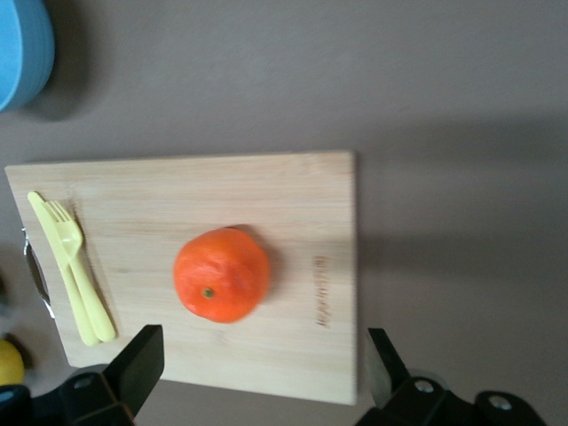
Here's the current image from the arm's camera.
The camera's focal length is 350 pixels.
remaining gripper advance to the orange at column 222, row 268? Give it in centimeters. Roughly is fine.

9 cm

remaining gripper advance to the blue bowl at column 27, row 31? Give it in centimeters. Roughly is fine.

10 cm

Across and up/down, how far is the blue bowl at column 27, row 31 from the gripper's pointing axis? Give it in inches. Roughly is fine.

Left: 7 in and up: 7 in

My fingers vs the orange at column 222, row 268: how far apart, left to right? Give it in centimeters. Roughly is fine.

Left: 4 cm

